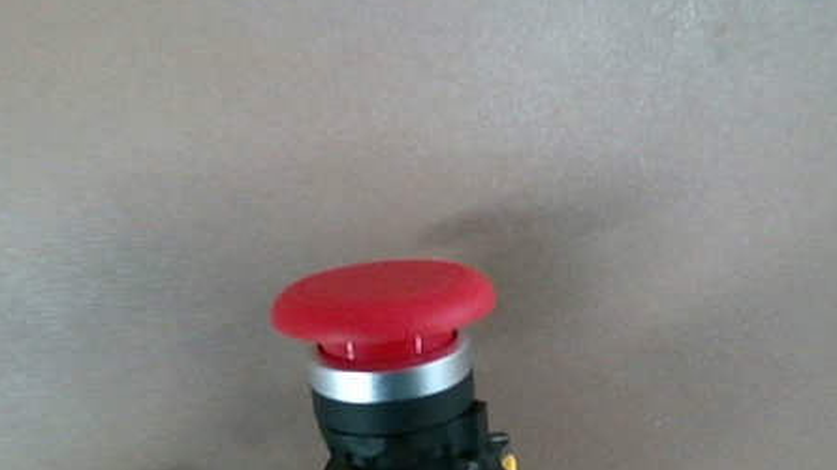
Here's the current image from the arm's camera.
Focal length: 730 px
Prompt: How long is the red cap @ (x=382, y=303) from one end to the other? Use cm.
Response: 4.1

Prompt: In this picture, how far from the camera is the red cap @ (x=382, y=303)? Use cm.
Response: 12.8

